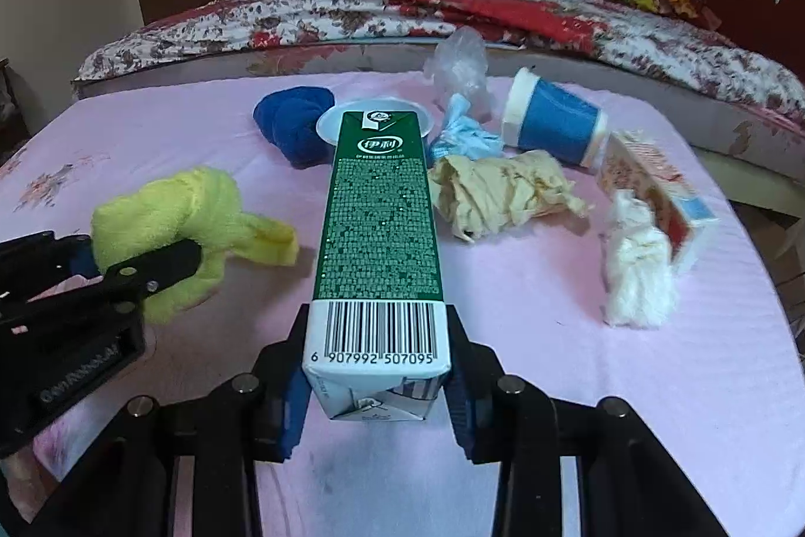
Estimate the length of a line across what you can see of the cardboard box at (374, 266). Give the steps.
Real size ~ 3.6 cm
Opposite edges: (317, 266), (438, 266)
Size in the image = 438 - 317 = 121 px
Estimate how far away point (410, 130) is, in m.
0.159
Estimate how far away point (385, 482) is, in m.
0.125
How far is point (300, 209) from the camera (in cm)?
26.4
